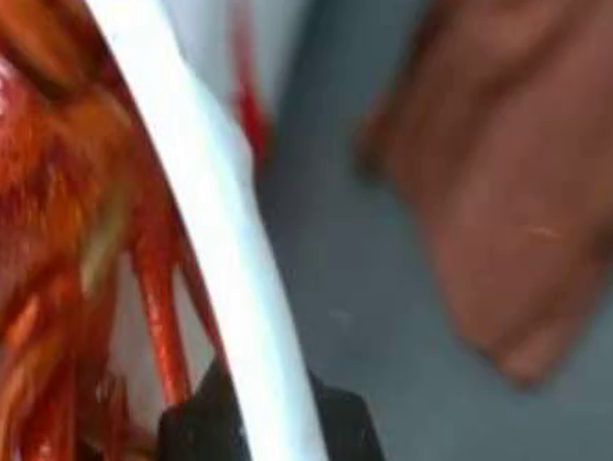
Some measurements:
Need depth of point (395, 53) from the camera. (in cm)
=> 43
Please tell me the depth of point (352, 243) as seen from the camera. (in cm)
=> 45
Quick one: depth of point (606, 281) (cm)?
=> 35
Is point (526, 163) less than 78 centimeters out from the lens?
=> Yes
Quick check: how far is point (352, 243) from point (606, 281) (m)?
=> 0.15
